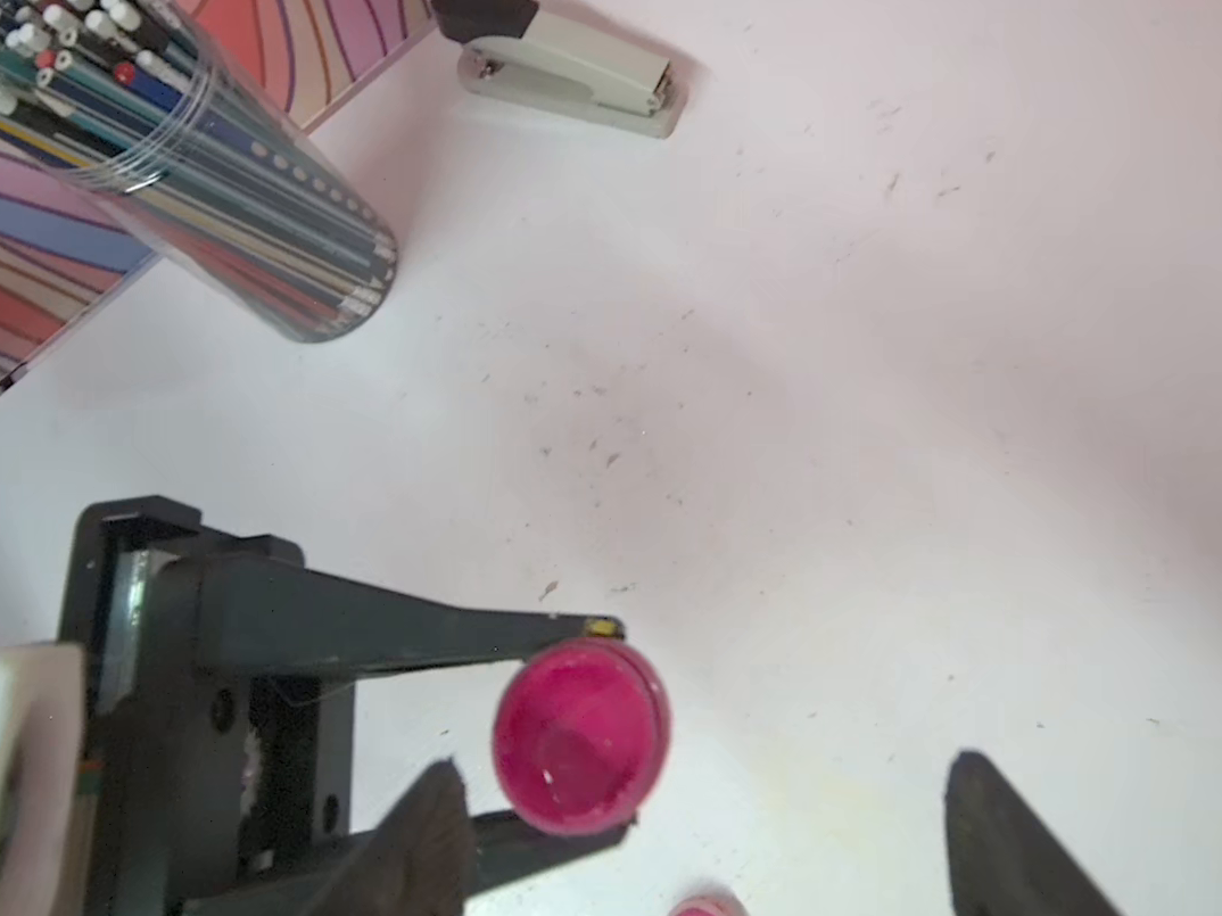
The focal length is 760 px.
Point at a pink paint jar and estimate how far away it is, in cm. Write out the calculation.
Location: (579, 726)
Edge pixels: (493, 736), (668, 736)
Span in pixels = 668 − 493 = 175 px
Real span ≈ 3.1 cm
Depth = focal length × real span ÷ span in pixels = 760 × 3.1 ÷ 175 = 13.5 cm
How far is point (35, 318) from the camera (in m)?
0.511
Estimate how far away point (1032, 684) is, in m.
0.308
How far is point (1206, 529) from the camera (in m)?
0.319
